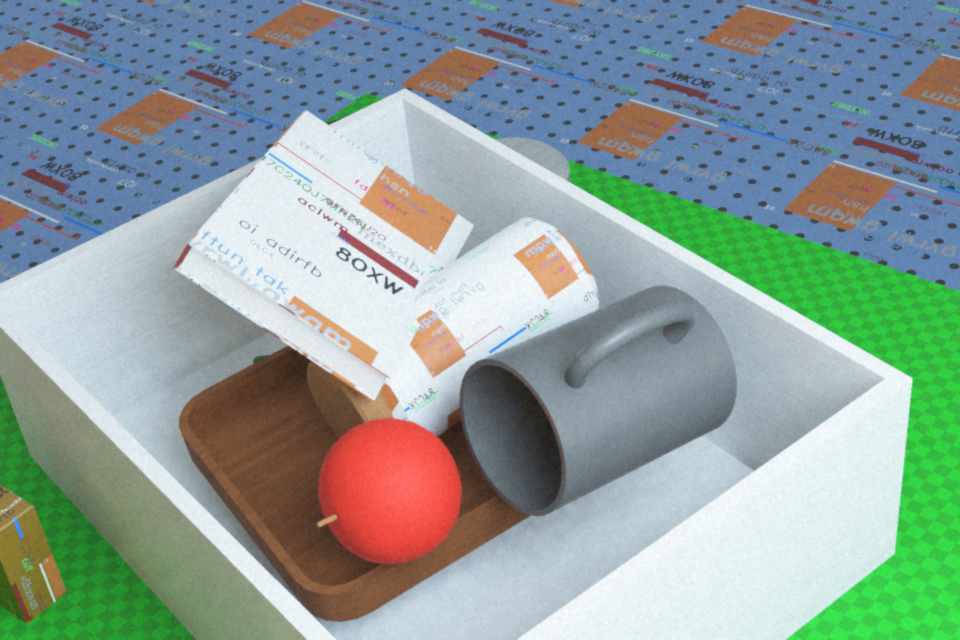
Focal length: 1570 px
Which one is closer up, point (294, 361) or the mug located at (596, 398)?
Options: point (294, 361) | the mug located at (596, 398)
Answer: the mug located at (596, 398)
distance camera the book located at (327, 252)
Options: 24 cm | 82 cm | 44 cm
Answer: 82 cm
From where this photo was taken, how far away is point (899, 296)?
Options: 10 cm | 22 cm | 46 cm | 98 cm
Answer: 98 cm
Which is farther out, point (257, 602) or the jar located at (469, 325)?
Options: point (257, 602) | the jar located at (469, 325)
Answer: the jar located at (469, 325)
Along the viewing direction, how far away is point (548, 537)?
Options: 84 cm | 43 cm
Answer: 84 cm
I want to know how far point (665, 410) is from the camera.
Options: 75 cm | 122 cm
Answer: 75 cm
